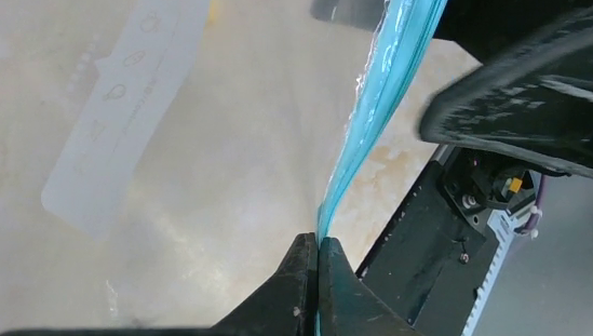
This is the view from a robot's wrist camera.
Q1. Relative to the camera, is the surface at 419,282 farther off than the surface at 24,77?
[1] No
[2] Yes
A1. 2

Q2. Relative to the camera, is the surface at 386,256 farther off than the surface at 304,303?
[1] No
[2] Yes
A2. 2

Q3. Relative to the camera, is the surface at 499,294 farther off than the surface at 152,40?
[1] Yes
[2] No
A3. 1

